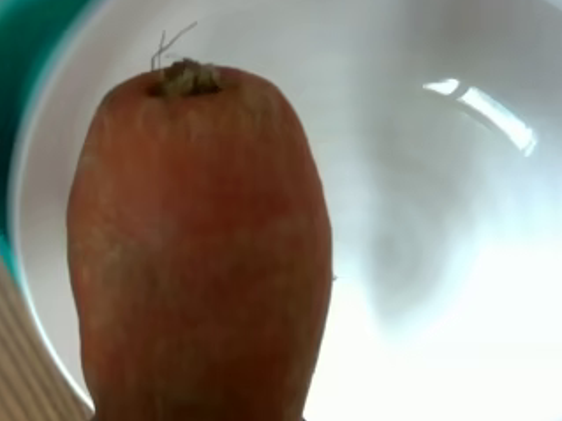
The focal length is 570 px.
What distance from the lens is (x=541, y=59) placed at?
0.144m

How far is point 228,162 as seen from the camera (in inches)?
2.56

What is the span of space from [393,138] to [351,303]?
0.053 metres

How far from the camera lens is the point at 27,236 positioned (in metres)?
0.145

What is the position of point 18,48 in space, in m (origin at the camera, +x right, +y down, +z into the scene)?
(-0.064, -0.040, 0.133)

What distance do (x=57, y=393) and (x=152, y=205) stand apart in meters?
0.173

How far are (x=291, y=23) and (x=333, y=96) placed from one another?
0.021 meters

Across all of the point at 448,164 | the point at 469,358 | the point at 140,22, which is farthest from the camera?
the point at 469,358

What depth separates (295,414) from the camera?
75 mm

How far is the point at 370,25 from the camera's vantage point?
0.462ft

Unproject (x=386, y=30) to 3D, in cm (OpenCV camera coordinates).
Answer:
(2.4, -4.2, 14.1)

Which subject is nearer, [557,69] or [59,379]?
[557,69]

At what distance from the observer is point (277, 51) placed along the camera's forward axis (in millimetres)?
143

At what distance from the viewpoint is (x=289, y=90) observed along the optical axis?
0.484 feet

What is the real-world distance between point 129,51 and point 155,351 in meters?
0.095

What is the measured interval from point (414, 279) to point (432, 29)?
70 millimetres

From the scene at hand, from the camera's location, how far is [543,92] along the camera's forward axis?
5.81 inches

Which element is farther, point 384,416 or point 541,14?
point 384,416

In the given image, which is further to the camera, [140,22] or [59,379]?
[59,379]

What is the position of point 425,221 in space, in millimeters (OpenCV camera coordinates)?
(39, 3, 164)

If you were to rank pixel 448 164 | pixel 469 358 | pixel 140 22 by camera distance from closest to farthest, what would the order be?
pixel 140 22
pixel 448 164
pixel 469 358

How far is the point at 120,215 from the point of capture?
64mm
